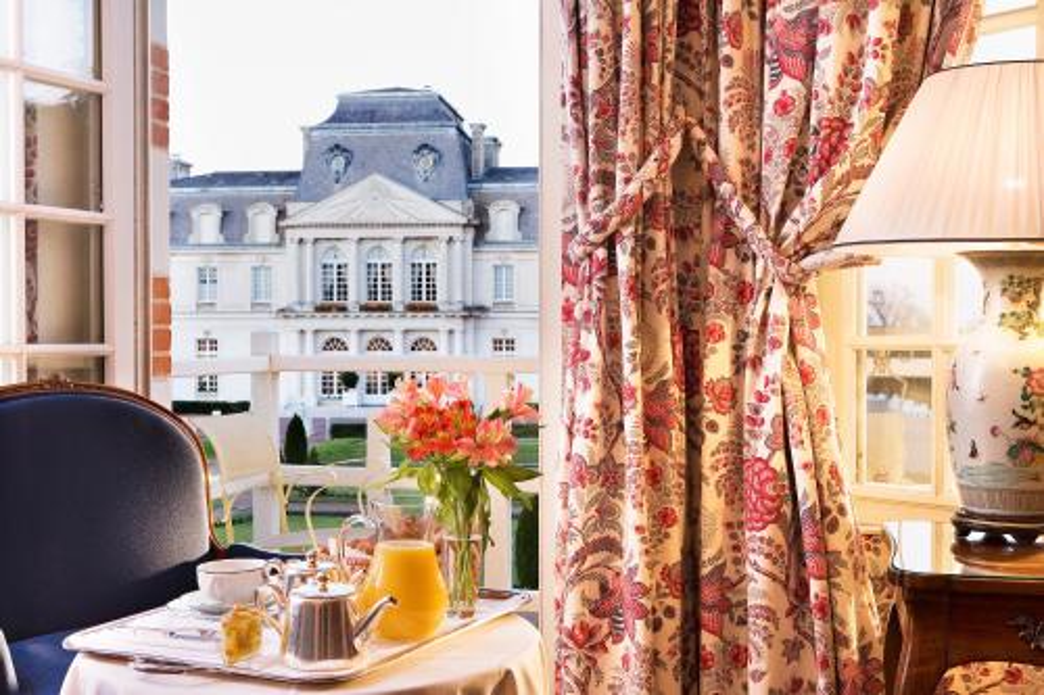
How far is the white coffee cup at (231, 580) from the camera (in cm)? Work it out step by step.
Edge pixels: (197, 581), (265, 581)
Real size ≈ 11.3 cm
Size in the image = 265 - 197 = 68 px
Focal length ≈ 1270 px
Depth = focal length * real size / size in the image = 1270 * 11.3 / 68 = 211.0 cm
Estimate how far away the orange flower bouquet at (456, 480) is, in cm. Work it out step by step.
Edge pixels: (454, 378), (454, 611)
Real size ≈ 38.0 cm
Size in the image = 611 - 378 = 233 px
Depth = focal length * real size / size in the image = 1270 * 38.0 / 233 = 207.1 cm
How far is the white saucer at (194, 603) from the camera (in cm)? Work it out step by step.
Edge pixels: (173, 599), (230, 609)
Real size ≈ 9.5 cm
Size in the image = sqrt((230 - 173)^2 + (609 - 599)^2) = 58 px
Depth = focal length * real size / size in the image = 1270 * 9.5 / 58 = 208.0 cm
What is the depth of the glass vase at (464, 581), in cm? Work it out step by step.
Edge pixels: (462, 537), (462, 617)
Real size ≈ 13.3 cm
Size in the image = 617 - 537 = 80 px
Depth = focal length * real size / size in the image = 1270 * 13.3 / 80 = 211.1 cm
